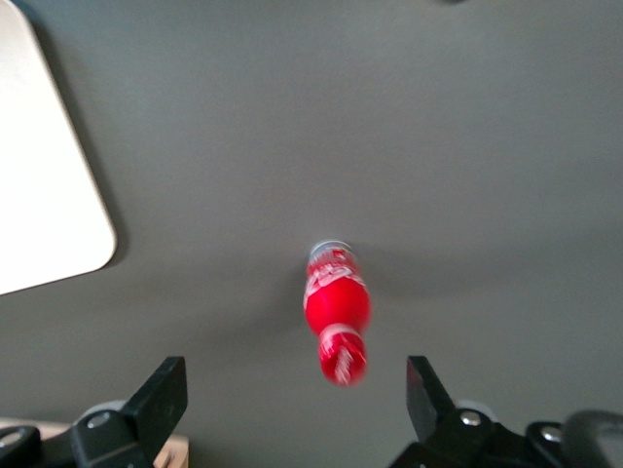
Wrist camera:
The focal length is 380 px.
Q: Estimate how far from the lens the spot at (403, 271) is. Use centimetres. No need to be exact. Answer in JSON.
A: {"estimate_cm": 39}
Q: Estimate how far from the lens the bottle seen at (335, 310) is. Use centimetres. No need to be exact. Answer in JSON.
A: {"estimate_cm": 25}
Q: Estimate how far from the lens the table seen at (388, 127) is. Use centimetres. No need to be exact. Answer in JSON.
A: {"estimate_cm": 36}
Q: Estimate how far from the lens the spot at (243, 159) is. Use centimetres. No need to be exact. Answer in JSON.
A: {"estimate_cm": 37}
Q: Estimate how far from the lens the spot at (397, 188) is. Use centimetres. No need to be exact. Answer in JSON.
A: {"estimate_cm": 37}
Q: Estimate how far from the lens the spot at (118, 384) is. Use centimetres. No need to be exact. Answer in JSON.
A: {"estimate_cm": 42}
